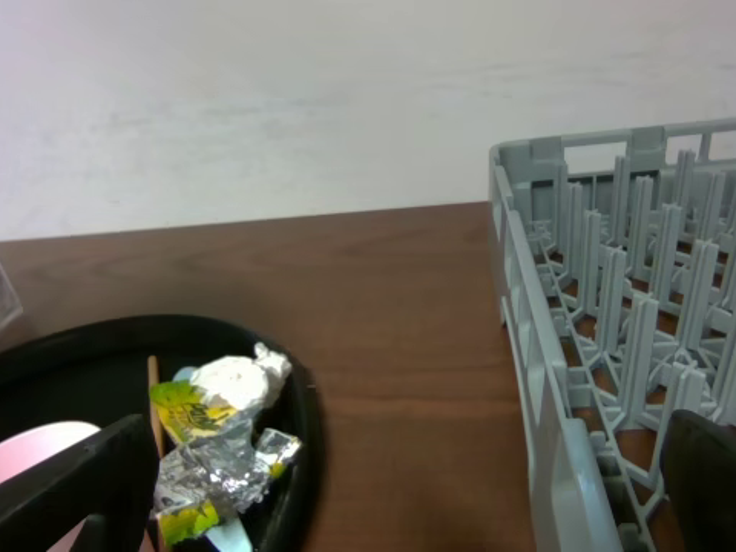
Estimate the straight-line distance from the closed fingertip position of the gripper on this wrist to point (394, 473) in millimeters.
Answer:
213

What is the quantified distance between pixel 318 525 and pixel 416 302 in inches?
8.39

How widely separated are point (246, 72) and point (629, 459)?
0.530 metres

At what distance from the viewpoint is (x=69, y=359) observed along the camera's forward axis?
0.444 m

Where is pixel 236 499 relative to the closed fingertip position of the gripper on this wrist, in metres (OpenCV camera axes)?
(-0.076, 0.083, 0.172)

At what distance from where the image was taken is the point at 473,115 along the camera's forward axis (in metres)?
0.551

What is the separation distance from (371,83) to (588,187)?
263 millimetres

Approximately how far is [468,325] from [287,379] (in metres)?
0.151

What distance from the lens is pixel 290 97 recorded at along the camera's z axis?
574 millimetres

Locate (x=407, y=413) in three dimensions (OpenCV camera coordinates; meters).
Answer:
(0.027, 0.091, 0.330)

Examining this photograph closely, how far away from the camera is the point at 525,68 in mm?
516

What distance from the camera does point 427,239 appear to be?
53.9cm

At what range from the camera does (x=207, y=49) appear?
563 mm

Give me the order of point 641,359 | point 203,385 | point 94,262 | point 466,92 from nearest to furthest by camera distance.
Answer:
point 641,359 → point 203,385 → point 466,92 → point 94,262

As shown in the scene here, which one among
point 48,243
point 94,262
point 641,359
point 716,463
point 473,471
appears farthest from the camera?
point 48,243

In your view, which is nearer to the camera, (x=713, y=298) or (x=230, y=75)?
(x=713, y=298)

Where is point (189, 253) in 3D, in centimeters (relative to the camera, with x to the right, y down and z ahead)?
(-21.0, -2.7, 61.0)

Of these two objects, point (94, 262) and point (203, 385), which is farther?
point (94, 262)

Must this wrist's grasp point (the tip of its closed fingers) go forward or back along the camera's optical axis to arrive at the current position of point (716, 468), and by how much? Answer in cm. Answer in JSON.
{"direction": "back", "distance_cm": 2.3}

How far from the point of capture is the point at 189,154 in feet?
2.075

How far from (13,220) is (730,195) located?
86.4cm

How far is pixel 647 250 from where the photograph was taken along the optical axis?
16.28 inches

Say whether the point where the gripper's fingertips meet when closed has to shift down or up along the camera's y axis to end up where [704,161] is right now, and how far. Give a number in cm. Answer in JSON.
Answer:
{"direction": "up", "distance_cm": 13.2}

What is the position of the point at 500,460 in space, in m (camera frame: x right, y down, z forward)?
(0.078, 0.108, 0.284)

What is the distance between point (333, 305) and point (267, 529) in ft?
0.735

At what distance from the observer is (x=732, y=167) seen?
15.19 inches

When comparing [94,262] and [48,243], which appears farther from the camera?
[48,243]
